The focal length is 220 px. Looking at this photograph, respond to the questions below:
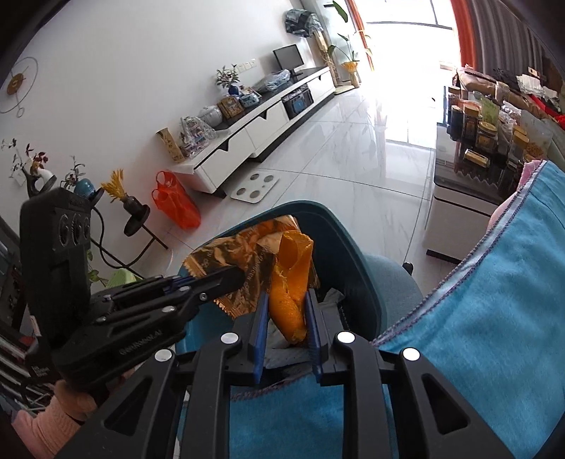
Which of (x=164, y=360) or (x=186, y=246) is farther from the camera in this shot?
(x=186, y=246)

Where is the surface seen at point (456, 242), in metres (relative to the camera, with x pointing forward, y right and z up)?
(0.568, 0.583, 0.008)

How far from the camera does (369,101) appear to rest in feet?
5.894

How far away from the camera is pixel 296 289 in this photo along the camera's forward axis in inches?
4.61

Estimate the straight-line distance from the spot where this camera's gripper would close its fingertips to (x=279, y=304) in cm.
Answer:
2.2

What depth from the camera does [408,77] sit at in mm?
1858

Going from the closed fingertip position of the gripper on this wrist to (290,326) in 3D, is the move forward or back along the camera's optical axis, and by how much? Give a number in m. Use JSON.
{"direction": "back", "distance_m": 0.029}

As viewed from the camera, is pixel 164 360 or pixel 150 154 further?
pixel 150 154

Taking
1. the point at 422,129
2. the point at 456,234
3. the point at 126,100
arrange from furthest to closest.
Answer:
1. the point at 422,129
2. the point at 126,100
3. the point at 456,234

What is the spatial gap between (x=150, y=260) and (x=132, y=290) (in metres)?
1.484

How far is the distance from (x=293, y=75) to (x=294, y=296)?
2447 millimetres

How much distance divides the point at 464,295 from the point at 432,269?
812mm

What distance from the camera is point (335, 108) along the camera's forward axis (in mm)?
1846

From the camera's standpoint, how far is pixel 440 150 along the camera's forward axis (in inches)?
22.51

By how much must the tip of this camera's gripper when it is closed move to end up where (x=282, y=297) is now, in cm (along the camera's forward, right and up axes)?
(-1.8, -0.2, 0.9)

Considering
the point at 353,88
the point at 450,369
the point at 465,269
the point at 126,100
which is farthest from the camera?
the point at 353,88

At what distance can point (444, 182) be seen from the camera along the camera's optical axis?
482mm

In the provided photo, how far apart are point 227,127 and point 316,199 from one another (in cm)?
80.8

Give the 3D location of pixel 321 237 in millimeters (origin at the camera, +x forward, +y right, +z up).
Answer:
(228, 39, 8)

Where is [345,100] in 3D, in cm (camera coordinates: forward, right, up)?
(193.8, 67.5, 159.8)

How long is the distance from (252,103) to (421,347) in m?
1.805

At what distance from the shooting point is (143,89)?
0.936 m

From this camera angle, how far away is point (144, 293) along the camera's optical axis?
0.133m

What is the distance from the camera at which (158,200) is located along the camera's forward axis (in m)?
1.158

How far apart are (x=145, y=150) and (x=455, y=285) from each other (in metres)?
1.605

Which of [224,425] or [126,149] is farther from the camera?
[126,149]

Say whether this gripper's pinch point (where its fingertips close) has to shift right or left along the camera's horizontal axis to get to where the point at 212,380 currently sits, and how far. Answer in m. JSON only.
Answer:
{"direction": "left", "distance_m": 0.024}
